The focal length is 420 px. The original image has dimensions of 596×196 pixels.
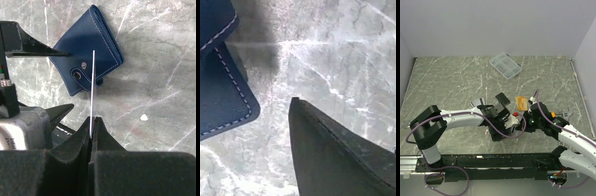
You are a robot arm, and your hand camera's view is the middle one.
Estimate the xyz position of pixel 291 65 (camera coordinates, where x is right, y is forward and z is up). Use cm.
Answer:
(-0.3, 16.7, 1.3)

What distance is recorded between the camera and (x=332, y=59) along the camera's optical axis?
0.170 m

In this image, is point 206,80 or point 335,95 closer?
point 206,80

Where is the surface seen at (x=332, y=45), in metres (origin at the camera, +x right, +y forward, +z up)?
(0.013, 0.167, 0.020)

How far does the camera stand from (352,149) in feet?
0.335

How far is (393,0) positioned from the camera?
16.4 cm

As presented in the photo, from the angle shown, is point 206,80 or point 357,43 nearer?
point 206,80

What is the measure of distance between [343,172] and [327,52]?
3.18 inches

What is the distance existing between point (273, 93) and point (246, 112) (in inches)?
0.67

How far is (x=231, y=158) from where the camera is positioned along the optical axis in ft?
0.601

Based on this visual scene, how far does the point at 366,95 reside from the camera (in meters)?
0.184

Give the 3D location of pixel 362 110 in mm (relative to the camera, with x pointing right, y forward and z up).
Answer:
(26, 188, -5)

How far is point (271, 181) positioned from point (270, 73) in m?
0.056

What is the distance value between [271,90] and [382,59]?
0.150 feet

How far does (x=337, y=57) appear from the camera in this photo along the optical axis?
0.170 metres

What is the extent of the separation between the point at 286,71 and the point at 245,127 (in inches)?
1.17

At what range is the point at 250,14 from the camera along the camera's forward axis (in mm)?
150

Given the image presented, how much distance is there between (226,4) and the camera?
13.1 cm

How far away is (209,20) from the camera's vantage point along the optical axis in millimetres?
126

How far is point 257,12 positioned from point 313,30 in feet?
0.076
